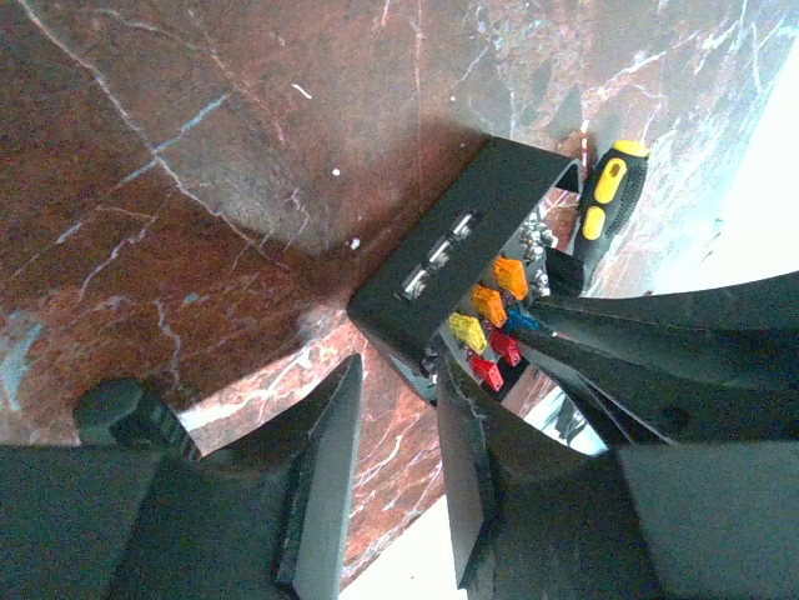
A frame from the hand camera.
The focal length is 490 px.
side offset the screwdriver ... 11.1 cm right
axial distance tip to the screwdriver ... 11.4 cm
